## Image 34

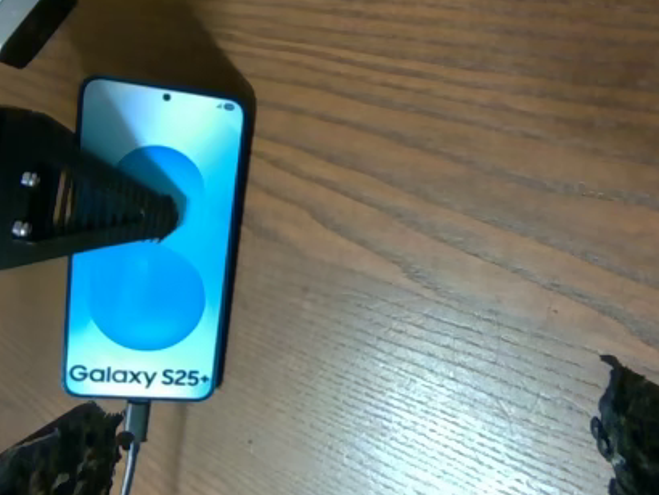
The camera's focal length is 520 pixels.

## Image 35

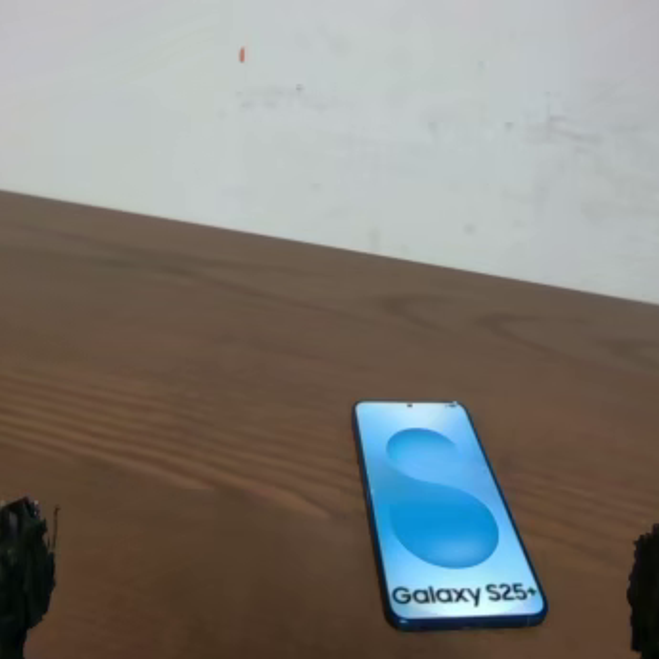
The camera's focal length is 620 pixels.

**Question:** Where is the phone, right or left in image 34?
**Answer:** left

